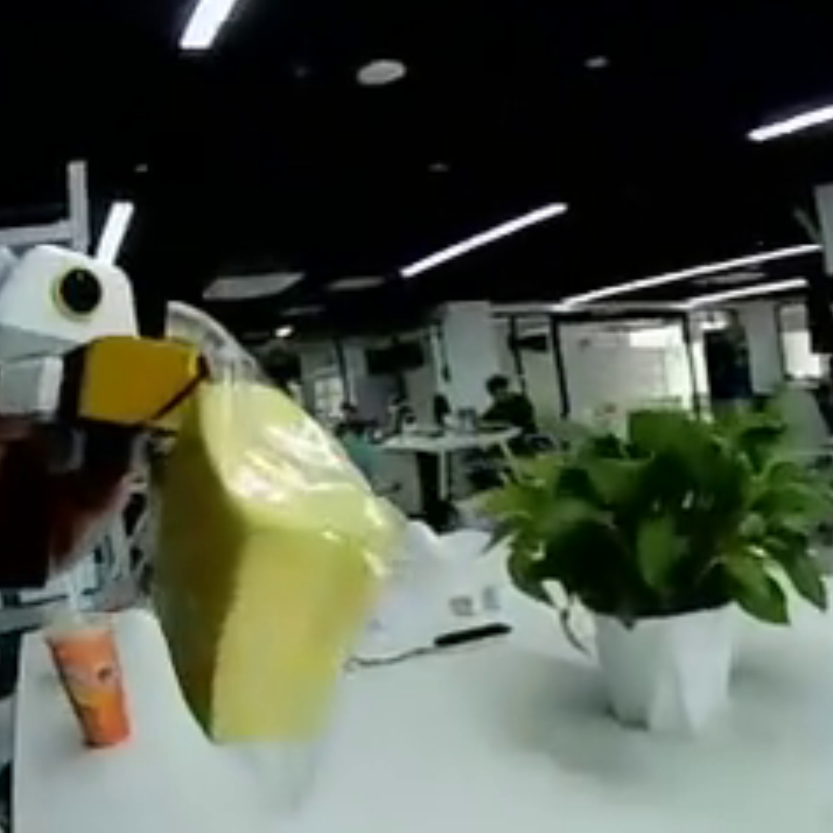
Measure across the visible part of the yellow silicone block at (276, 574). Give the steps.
Physical span: about 10.0 cm
Opposite edges: (276, 390), (276, 740)
Span in the image = 740 - 390 = 350 px
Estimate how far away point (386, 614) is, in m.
1.255
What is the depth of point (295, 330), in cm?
575.5
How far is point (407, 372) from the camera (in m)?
5.730
